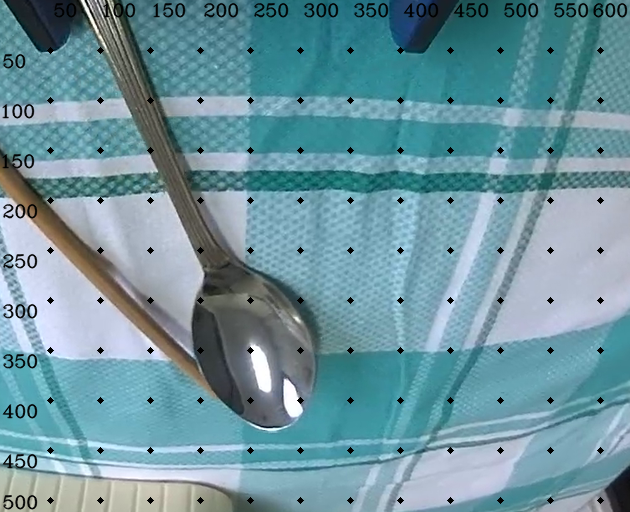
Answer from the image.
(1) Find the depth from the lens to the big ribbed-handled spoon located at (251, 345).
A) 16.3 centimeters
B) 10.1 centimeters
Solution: A) 16.3 centimeters
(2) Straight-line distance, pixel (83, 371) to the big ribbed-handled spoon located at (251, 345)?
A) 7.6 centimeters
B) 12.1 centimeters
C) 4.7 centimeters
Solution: A) 7.6 centimeters
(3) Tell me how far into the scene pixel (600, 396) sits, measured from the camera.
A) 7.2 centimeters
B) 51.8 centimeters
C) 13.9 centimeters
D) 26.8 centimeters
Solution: D) 26.8 centimeters
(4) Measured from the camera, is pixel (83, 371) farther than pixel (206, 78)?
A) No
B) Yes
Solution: B) Yes
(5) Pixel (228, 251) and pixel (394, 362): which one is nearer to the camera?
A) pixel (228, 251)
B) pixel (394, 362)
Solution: A) pixel (228, 251)
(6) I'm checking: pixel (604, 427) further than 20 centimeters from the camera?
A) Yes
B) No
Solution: A) Yes
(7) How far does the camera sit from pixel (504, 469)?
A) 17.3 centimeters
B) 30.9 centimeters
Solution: B) 30.9 centimeters
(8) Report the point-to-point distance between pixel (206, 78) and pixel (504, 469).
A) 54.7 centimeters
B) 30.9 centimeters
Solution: B) 30.9 centimeters
